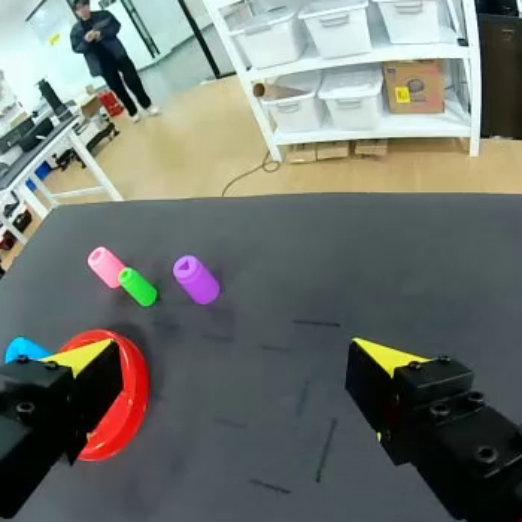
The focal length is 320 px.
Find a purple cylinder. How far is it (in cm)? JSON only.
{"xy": [191, 273], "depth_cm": 32.9}
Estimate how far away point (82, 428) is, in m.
0.066
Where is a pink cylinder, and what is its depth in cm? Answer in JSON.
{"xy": [102, 260], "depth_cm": 41.3}
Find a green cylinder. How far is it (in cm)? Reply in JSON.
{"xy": [137, 288], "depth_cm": 37.1}
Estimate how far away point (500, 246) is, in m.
0.249
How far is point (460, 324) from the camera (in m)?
0.226
